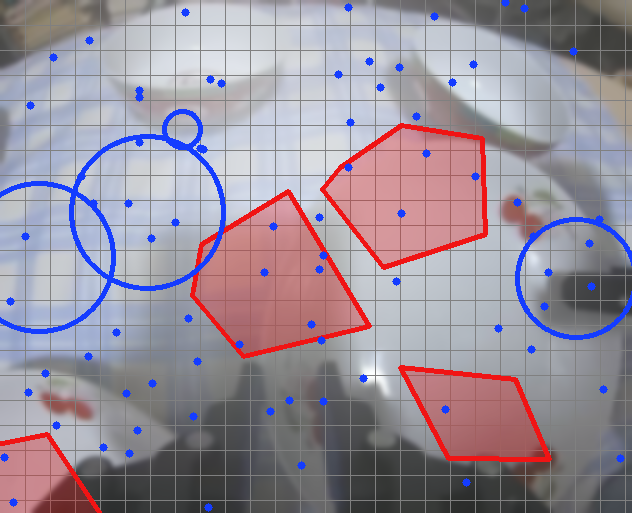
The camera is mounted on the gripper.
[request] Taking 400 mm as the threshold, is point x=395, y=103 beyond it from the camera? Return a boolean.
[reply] false
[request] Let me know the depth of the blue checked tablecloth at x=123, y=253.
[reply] 156 mm
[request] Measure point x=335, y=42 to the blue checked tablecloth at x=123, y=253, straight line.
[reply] 215 mm
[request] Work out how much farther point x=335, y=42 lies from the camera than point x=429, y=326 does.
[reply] 84 mm
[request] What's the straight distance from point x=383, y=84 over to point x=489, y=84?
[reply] 85 mm
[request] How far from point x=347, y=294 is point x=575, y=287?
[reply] 120 mm
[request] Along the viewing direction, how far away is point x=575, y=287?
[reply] 143 mm
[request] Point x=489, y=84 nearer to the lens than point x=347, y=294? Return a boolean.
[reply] false
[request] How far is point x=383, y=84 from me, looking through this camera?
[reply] 220 mm
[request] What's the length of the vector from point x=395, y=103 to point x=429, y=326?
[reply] 146 mm
